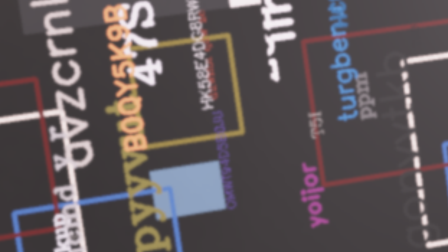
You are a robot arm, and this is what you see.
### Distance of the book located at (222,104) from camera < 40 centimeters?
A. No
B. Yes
B

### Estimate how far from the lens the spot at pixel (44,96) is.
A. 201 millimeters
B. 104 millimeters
A

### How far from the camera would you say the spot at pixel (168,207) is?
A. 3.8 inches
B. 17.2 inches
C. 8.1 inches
C

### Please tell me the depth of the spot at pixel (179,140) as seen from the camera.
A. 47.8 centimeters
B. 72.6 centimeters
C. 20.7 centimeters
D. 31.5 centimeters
C

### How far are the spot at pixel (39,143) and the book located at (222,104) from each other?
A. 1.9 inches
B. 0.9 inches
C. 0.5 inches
A

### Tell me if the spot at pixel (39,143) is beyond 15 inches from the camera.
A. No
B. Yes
A

